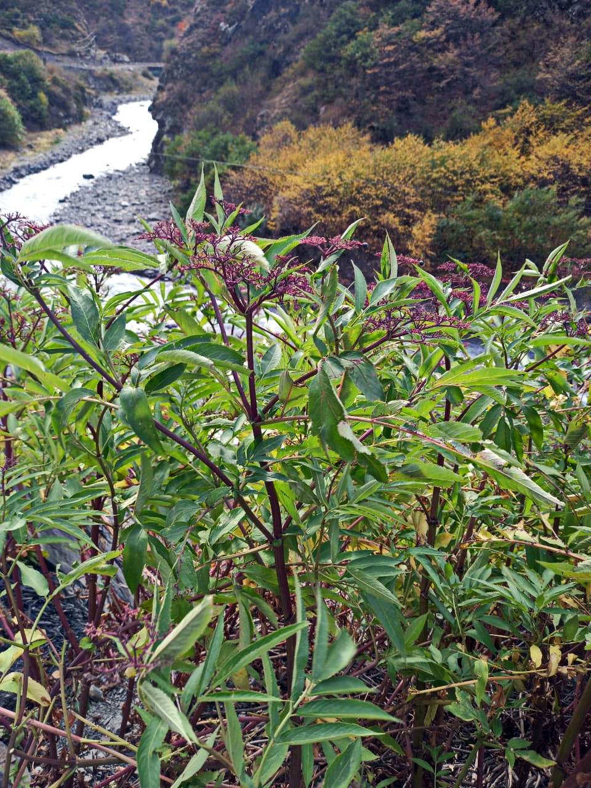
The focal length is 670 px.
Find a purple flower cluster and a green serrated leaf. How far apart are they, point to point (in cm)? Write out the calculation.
Purple flower cluster: pixel (236, 263), depth ≈ 72.3 cm
Green serrated leaf: pixel (322, 733), depth ≈ 67.9 cm
Gap across the image ≈ 49.4 cm
Depth gap = 72.3 − 67.9 = 4.4 cm
Distance = √(gap across the image² + depth gap²) = √(49.4² + 4.4²) = 49.6 cm
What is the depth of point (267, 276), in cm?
72.5
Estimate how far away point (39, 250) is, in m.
0.686
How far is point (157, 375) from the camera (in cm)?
72.1
